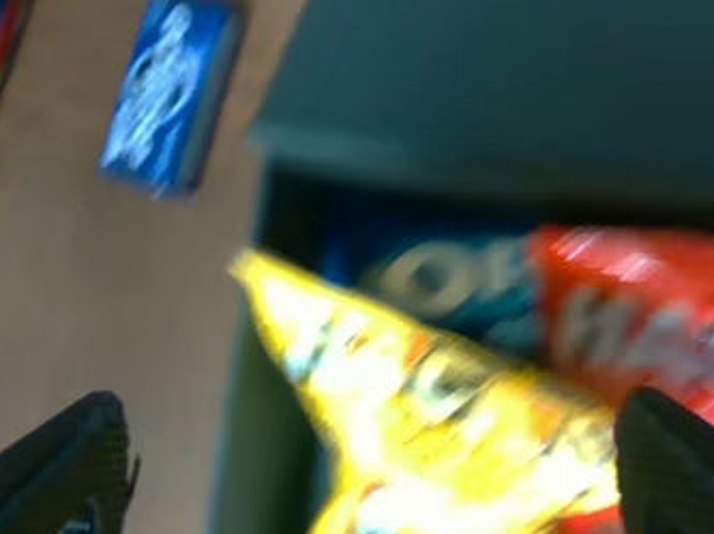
**Question:** Relative to the gripper's current aim, how far over and up or down is the lid near (676, 9)? Measure in centimeters.
**Answer:** Right 8.1cm and up 3.9cm.

**Question:** Please estimate the fingertips' distance from the yellow pack near (477, 451). Measure in centimeters.
**Answer:** 8.3cm.

**Question:** Distance from the jaw tips to the lid near (676, 9) along the approach axis? Measure in centimeters.
**Answer:** 11.1cm.

